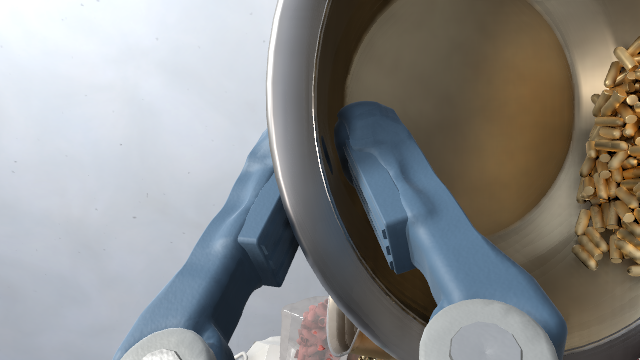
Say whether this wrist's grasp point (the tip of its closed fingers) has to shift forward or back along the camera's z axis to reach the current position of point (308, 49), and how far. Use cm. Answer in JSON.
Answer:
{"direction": "back", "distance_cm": 2.8}

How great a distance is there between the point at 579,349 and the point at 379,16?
0.111 meters

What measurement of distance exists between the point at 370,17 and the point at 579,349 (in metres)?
0.111

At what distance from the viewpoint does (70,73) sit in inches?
53.09

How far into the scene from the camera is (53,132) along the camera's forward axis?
144.9cm

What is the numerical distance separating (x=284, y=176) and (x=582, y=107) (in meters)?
0.127

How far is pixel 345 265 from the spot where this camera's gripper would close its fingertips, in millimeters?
37

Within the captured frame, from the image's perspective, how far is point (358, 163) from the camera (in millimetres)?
100

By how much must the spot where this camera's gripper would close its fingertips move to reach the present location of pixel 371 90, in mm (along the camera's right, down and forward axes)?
(13, -18, 23)

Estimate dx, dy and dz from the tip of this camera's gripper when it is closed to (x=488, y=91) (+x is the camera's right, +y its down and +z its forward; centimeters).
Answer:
(5.4, -2.0, 3.4)

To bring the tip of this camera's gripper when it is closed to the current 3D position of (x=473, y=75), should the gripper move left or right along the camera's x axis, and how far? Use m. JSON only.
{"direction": "right", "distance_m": 0.048}

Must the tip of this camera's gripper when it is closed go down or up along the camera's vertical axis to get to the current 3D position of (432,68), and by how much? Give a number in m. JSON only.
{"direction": "up", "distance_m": 0.026}

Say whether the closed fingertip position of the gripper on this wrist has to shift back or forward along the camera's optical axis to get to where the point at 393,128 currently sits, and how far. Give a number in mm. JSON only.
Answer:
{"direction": "back", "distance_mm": 19}

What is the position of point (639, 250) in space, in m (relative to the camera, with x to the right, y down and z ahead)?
(0.095, 0.021, 0.136)

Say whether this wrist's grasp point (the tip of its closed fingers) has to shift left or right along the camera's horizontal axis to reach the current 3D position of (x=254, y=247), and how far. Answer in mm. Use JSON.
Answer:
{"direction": "left", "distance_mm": 17}

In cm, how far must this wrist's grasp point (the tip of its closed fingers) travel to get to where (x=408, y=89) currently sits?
4.1

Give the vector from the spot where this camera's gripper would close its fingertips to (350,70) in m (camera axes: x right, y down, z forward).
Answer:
(0.006, -0.024, 0.021)

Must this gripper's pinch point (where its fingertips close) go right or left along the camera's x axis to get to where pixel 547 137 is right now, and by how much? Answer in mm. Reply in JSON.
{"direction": "right", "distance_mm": 78}

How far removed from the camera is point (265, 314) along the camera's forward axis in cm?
187.0

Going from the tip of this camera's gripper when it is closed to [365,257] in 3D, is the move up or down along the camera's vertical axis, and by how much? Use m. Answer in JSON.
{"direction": "down", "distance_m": 0.030}
